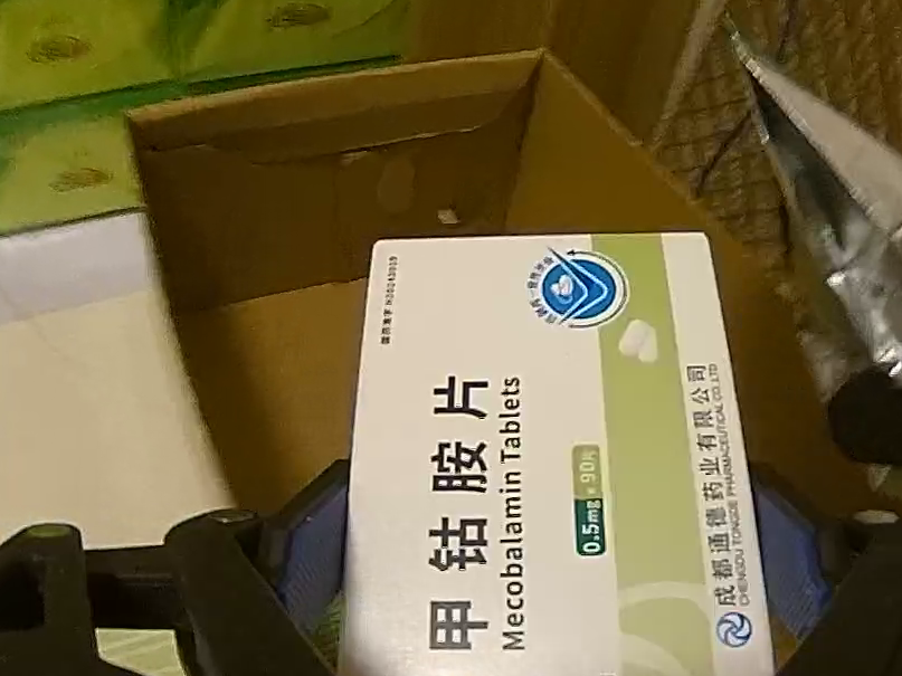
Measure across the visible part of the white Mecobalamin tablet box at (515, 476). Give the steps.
True span ≈ 6.7 cm
Endpoints: (352, 483), (746, 468)
Apparent span = √((746 − 352)² + (483 − 468)²) = 394 px
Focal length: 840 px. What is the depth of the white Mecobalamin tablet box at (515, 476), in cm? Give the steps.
Depth = focal length × true span ÷ apparent span = 840 × 6.7 ÷ 394 = 14.3 cm
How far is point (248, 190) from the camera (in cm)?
36.9
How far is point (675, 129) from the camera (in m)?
0.877
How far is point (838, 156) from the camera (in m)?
0.179
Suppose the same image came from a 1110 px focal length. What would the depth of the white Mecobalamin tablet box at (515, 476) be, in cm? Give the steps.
Depth = focal length × true span ÷ apparent span = 1110 × 6.7 ÷ 394 = 18.9 cm
